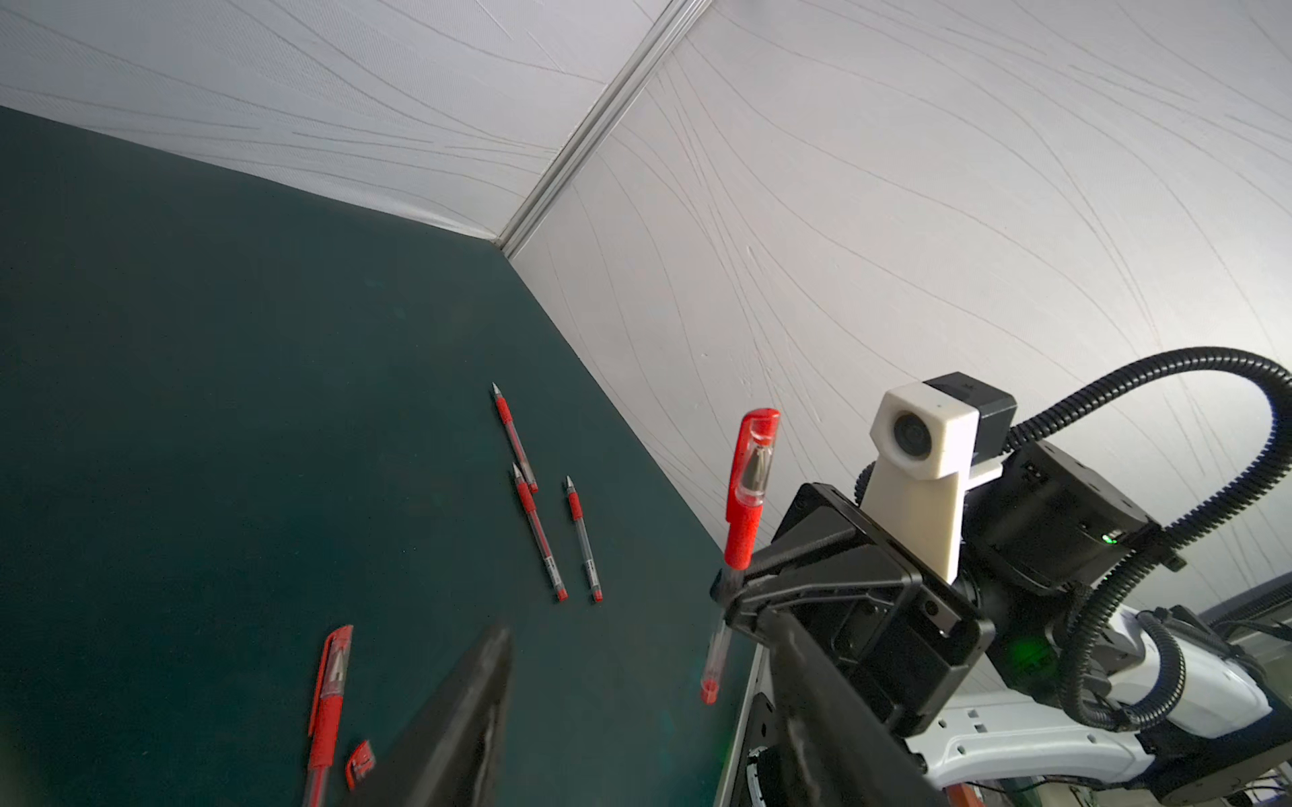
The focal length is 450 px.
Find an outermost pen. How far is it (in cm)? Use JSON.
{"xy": [500, 401], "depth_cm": 50.3}
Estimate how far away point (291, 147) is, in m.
0.465
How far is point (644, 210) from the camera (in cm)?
73.5
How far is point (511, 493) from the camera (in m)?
0.436
